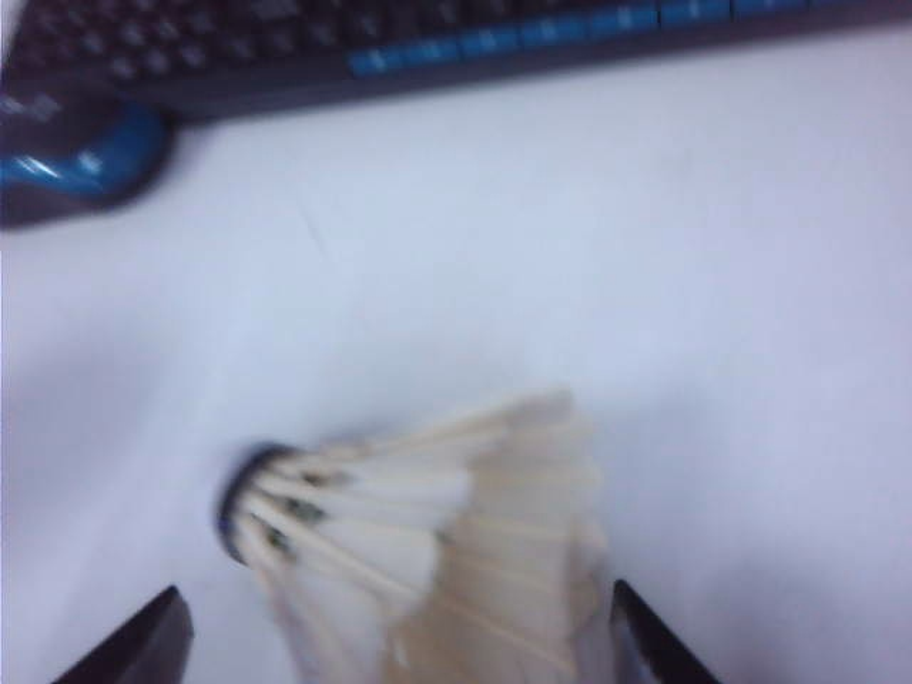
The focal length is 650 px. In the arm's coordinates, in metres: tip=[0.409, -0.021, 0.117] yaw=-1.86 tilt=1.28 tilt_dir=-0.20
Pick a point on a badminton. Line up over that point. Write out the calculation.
Badminton: at (429, 547)
Where the gripper would land: (478, 666)
Error right in the image: about -0.010 m
Error up in the image: about 0.023 m
Image right, in the arm's axes = (cos(yaw), sin(yaw)) = (cos(-1.86), sin(-1.86)) = (-0.285, -0.958)
Image up, in the arm's axes = (-sin(yaw), cos(yaw)) = (0.958, -0.285)
Move = error right * image right + error up * image up = -0.010 * (-0.285, -0.958) + 0.023 * (0.958, -0.285) = (0.025, 0.003) m
New position = tip + move = (0.409, -0.021) + (0.025, 0.003) = (0.434, -0.018) m
Length of the move = sqrt(0.025^2 + 0.003^2) = 0.025 m
Lined up before moving (within 0.02 m)? 0.025 >= 0.02, so no
